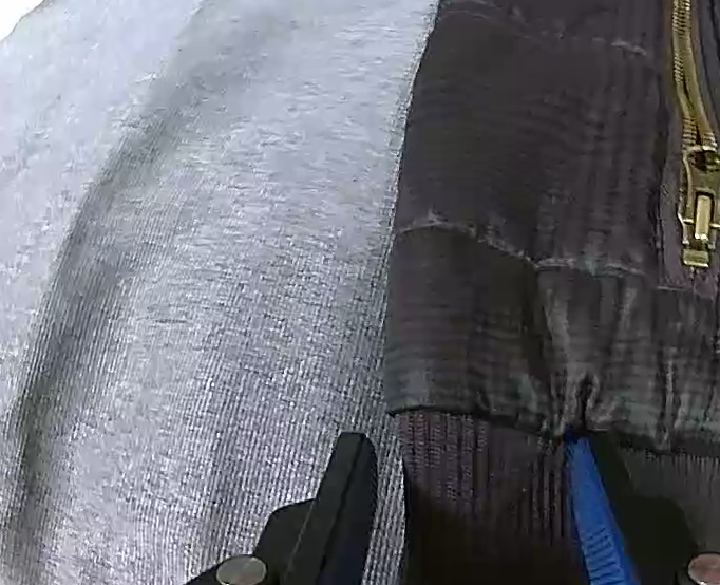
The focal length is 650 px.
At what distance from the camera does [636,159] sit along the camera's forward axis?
0.459ft

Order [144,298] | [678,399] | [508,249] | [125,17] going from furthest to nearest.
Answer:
[125,17], [144,298], [508,249], [678,399]

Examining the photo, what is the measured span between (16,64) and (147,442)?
203mm

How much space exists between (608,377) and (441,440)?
0.111ft

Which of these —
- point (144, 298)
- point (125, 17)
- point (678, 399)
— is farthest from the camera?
point (125, 17)

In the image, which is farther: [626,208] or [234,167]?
[234,167]

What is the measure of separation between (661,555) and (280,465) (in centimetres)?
8.2

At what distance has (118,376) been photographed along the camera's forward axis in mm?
152

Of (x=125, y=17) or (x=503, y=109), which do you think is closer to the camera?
(x=503, y=109)

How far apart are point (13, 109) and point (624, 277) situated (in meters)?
0.233

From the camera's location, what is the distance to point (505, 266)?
13.0cm

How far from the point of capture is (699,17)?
16.8cm

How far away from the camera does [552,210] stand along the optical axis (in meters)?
0.136

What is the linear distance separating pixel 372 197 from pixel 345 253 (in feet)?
0.059

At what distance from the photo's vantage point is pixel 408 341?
0.125m

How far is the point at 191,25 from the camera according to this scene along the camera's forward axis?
0.740ft

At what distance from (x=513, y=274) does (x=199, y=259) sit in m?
0.081

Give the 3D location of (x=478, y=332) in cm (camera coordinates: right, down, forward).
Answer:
(2.3, 0.8, 12.3)

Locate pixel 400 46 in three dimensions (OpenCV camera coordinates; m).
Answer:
(0.011, -0.078, 0.196)

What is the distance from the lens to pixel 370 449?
113 millimetres

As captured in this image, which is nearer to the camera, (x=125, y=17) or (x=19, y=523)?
(x=19, y=523)

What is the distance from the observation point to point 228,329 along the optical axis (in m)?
0.151

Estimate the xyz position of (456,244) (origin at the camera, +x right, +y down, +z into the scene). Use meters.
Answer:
(0.020, -0.010, 0.134)
